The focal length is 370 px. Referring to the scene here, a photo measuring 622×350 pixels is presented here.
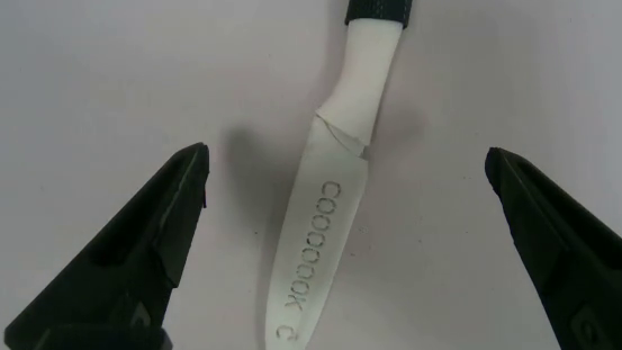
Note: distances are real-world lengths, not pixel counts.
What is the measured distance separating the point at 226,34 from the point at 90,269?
124 mm

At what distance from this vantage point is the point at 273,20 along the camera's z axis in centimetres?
16.4

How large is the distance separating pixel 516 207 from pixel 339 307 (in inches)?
4.10

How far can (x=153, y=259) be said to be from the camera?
0.085 metres

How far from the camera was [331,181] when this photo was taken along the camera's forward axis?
0.530 ft

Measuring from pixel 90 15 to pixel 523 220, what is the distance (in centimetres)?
18.8

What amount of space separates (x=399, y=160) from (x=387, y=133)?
0.013 m

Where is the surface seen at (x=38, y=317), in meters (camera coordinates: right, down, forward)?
(-0.046, 0.024, 0.065)

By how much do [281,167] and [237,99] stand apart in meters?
0.037

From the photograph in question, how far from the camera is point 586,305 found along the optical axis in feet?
0.249

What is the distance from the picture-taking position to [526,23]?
5.48 inches

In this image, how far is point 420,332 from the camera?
179mm

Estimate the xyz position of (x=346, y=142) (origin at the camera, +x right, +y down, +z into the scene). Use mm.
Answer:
(16, -14, 158)

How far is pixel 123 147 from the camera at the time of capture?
0.561ft

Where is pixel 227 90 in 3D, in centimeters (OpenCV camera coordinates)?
(-3.8, -3.9, 17.1)

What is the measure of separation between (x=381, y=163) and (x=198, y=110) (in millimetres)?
88

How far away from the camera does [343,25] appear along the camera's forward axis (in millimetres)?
162

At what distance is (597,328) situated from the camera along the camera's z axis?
7.3cm
